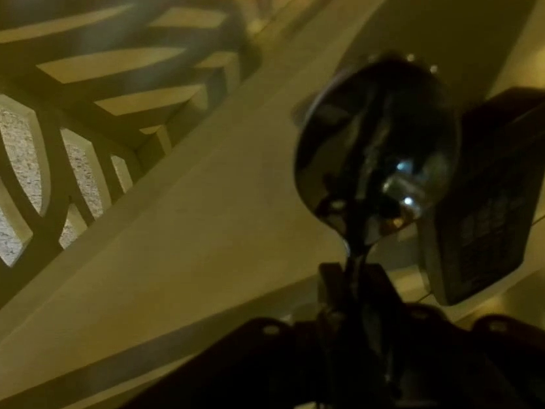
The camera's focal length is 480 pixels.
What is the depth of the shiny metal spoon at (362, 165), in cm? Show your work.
Physical size: about 4.8 cm
Endpoints: (316, 216), (439, 81)
Size in pixels = sqrt((439 - 316)^2 + (216 - 81)^2) = 183 px
Depth = focal length * physical size / size in pixels = 480 * 4.8 / 183 = 12.6 cm
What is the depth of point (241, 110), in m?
0.127
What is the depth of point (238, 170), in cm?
13.9
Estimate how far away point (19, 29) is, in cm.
39.5
